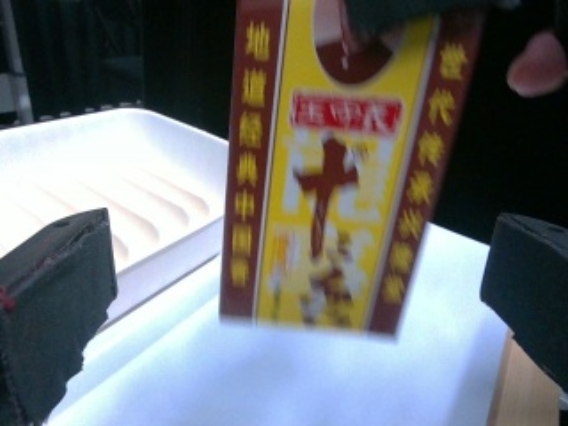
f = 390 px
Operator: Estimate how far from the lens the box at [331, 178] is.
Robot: Depth: 10.8 centimetres.
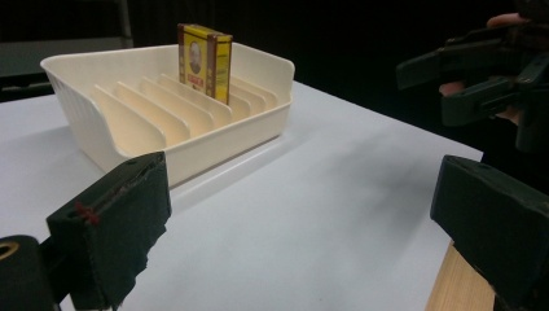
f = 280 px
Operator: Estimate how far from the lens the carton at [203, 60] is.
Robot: Depth: 28.7 centimetres.
